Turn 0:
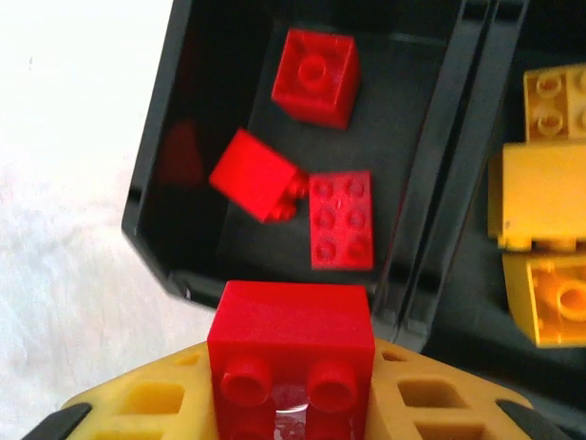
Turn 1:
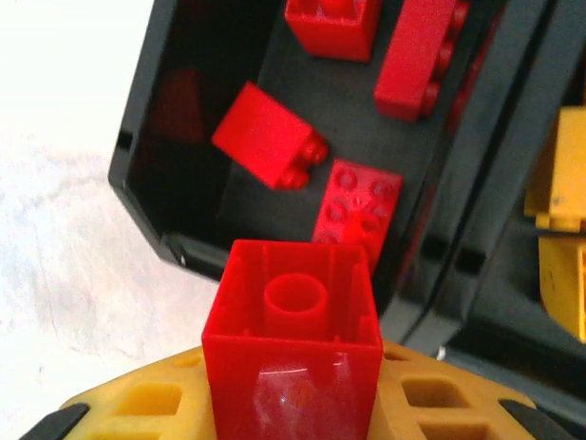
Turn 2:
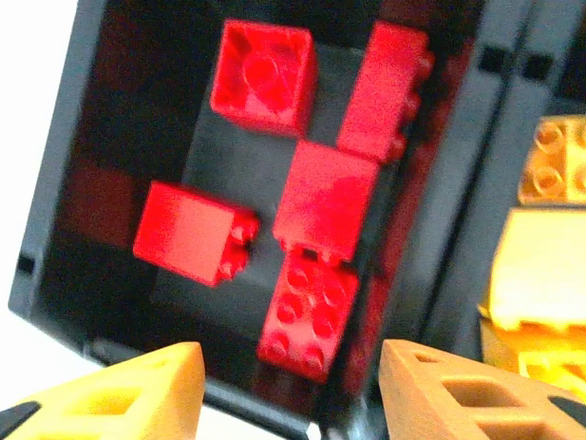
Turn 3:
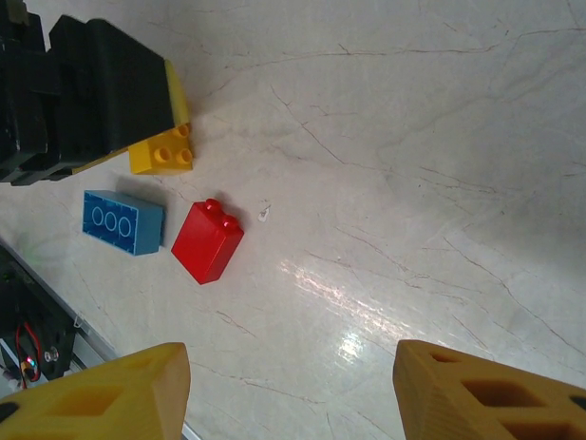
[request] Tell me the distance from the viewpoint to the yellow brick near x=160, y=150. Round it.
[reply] Approx. 9 in.
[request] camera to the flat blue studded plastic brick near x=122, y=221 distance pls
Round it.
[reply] Approx. 10 in.
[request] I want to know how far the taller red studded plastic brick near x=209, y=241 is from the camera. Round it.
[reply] Approx. 8 in.
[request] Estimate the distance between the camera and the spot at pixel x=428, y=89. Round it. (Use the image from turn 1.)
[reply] Approx. 6 in.
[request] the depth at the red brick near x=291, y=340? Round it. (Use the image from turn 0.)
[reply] Approx. 3 in.
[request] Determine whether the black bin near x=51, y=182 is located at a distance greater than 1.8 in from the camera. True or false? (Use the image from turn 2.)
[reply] True.
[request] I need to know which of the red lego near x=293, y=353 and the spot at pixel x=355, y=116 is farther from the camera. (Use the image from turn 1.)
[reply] The spot at pixel x=355, y=116.
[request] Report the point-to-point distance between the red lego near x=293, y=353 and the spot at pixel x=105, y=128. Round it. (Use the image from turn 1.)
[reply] Approx. 9 in.
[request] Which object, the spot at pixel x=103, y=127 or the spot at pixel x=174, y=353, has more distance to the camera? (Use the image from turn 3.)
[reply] The spot at pixel x=103, y=127.
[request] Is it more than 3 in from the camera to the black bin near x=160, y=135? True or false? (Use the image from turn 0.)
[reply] True.
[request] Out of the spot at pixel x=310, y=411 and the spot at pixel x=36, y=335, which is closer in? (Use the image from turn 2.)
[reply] The spot at pixel x=310, y=411.
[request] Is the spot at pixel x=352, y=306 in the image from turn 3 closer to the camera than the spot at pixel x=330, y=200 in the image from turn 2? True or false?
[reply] False.
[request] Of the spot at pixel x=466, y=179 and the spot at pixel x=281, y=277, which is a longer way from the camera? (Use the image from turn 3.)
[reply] The spot at pixel x=281, y=277.
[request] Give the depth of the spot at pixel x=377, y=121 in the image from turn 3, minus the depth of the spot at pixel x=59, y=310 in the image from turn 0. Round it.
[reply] -4 in.
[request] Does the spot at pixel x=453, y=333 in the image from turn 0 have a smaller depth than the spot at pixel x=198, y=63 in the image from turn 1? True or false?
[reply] False.
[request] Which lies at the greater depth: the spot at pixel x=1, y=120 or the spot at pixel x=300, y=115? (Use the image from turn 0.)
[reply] The spot at pixel x=1, y=120.
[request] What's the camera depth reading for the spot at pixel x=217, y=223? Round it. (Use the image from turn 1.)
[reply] Approx. 8 in.
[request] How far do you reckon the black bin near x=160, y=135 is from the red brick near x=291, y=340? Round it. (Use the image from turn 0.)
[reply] Approx. 5 in.
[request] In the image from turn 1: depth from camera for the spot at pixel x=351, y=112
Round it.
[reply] Approx. 7 in.
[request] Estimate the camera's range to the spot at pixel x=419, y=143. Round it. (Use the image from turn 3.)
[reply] Approx. 6 in.
